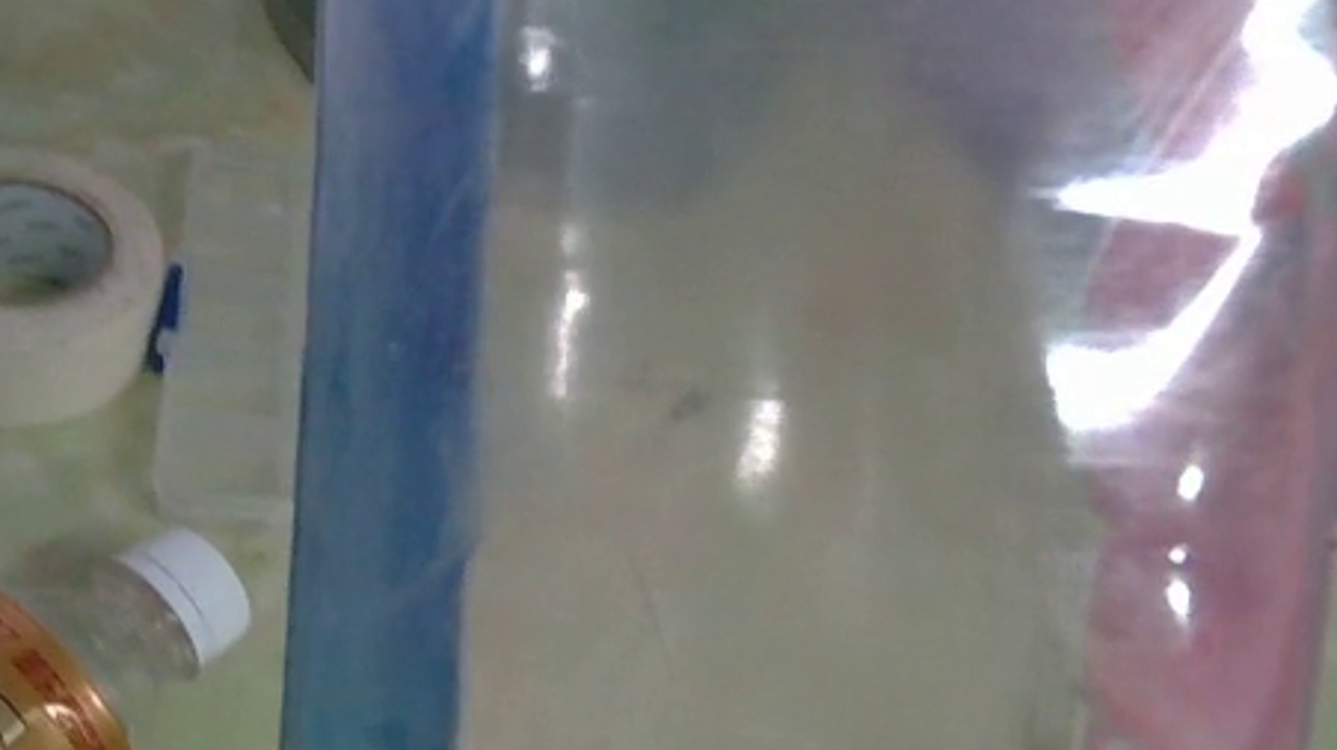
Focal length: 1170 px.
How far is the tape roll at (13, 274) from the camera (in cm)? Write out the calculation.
Physical size ≈ 7.3 cm
Edge pixels: (11, 149), (11, 425)
Apparent size = 425 - 149 = 276 px
Depth = focal length * physical size / apparent size = 1170 * 7.3 / 276 = 30.9 cm
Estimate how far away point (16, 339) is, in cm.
27.5
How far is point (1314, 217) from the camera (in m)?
0.060
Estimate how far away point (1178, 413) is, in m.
0.058
